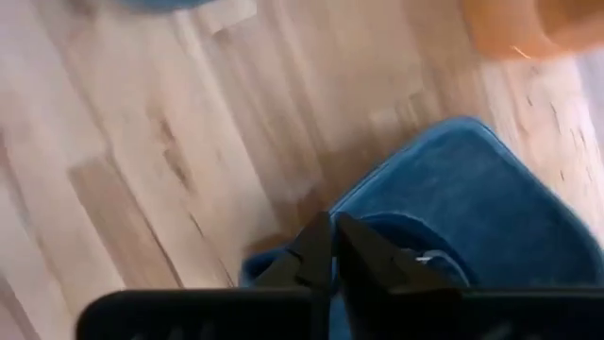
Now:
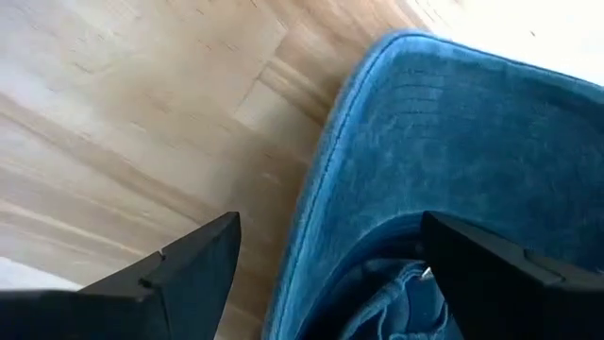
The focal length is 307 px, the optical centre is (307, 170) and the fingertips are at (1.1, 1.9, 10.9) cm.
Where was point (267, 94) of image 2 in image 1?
[392, 113]
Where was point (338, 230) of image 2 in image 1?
[382, 196]
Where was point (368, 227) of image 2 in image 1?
[400, 211]
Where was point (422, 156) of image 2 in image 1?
[451, 197]
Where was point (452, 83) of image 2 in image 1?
[495, 169]
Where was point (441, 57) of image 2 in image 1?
[495, 151]
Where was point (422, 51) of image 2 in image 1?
[486, 139]
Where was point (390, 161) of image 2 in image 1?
[433, 184]
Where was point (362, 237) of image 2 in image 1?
[395, 213]
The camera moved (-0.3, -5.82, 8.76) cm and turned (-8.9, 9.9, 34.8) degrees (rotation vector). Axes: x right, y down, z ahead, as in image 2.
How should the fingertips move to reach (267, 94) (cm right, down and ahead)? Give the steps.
Same point in image 1: (392, 113)
Lens distortion: small
Without the rotation = (392, 113) rotated by (8.9, -9.9, -34.8) degrees = (280, 42)
Disparity in y = 42 − 94 = -52 px
Pixels from centre = 42 − 170 = -128 px
Depth = (focal length × move down − pixels from centre × move ahead) / disparity = (307 × (-5.82) − (-128) × 8.76) / (-52) = (-1786.74 − (-1121.28)) / (-52) = -665.46 / (-52) = 12.8 cm
Right of the camera = (x − centre x) × depth / focal length = (267 − 307) × 12.8 / 307 = -1.7 cm
Down from the camera = (y − centre y) × depth / focal length = (94 − 170) × 12.8 / 307 = -3.2 cm
Offset = (right, down, depth) − fingertips = (-1.7, -3.2, 12.8) − (1.1, 1.9, 10.9) = (-2.8, -5.1, 1.9) cm
Would closing now pinch that exact spot? no
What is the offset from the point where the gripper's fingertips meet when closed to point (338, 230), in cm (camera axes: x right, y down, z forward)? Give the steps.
Same point in image 1: (382, 196)
Lens distortion: small
Without the rotation = (382, 196) rotated by (8.9, -9.9, -34.8) degrees = (318, 120)
Disparity in y = 120 − 230 = -110 px
Pixels from centre = 120 − 170 = -50 px
Depth = (focal length × move down − pixels from centre × move ahead) / disparity = (307 × (-5.82) − (-50) × 8.76) / (-110) = (-1786.74 − (-438)) / (-110) = -1348.74 / (-110) = 12.3 cm
Right of the camera = (x − centre x) × depth / focal length = (338 − 307) × 12.3 / 307 = 1.2 cm
Down from the camera = (y − centre y) × depth / focal length = (230 − 170) × 12.3 / 307 = 2.4 cm
Offset = (right, down, depth) − fingertips = (1.2, 2.4, 12.3) − (1.1, 1.9, 10.9) = (0.1, 0.5, 1.4) cm
Would closing now pinch that exact spot? maybe
